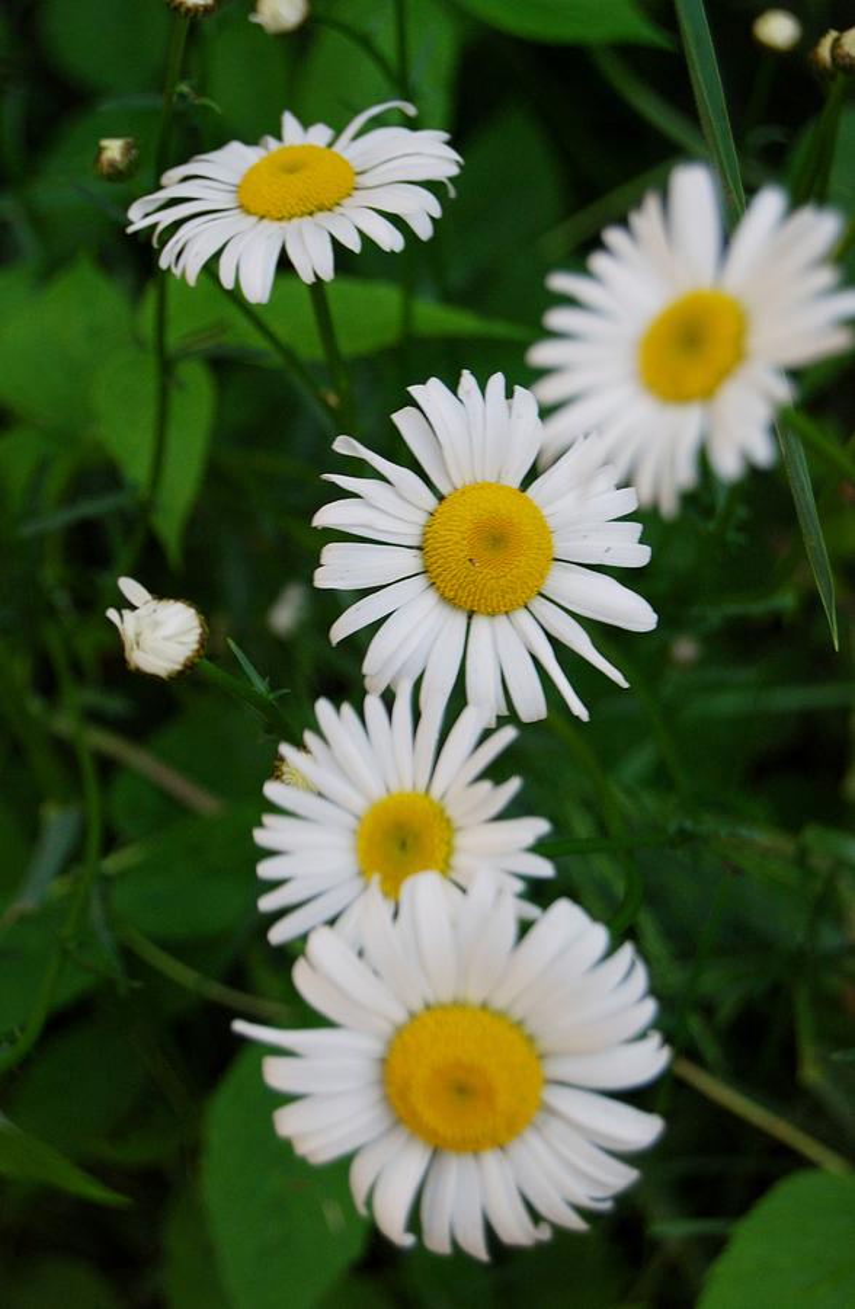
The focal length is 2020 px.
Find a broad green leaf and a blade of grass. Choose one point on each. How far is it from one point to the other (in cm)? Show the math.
Broad green leaf: at (297, 317), depth ≈ 33.0 cm
Blade of grass: at (810, 522), depth ≈ 25.5 cm
Difference in the image plane ≈ 7.9 cm
Depth difference = 33.0 - 25.5 = 7.5 cm
Straight-line distance = √(difference in the image plane² + depth difference²) = √(7.9² + 7.5²) = 10.9 cm
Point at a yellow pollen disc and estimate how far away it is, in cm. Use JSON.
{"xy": [463, 1078], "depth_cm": 23.4}
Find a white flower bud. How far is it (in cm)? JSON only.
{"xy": [157, 631], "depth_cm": 24.5}
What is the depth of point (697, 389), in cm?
20.0
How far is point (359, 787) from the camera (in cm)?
25.2
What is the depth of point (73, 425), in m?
0.370
